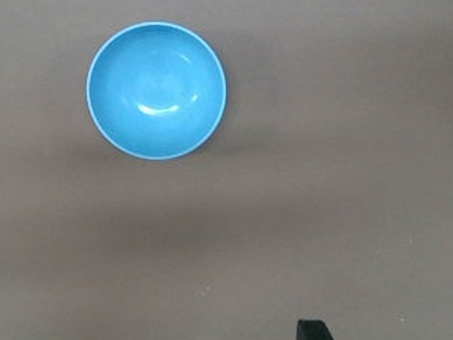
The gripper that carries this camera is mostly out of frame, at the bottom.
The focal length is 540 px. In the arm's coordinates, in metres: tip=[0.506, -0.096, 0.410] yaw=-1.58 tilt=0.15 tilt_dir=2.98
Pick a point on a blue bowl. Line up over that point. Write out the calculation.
Blue bowl: at (157, 79)
Going straight down, the gripper lands at: (173, 100)
Gap right in the picture: about -0.016 m
Gap up in the picture: about 0.022 m
Picture right, in the arm's axes = (cos(yaw), sin(yaw)) = (cos(-1.58), sin(-1.58)) = (-0.009, -1.000)
Picture up, in the arm's axes = (-sin(yaw), cos(yaw)) = (1.000, -0.009)
Move = gap right * picture right + gap up * picture up = -0.016 * (-0.009, -1.000) + 0.022 * (1.000, -0.009) = (0.022, 0.016) m
Goal = tip + move = (0.506, -0.096) + (0.022, 0.016) = (0.528, -0.080) m
Length of the move = sqrt(0.022^2 + 0.016^2) = 0.027 m
Lined up before the move (within 0.02 m)? 0.027 >= 0.02, so no
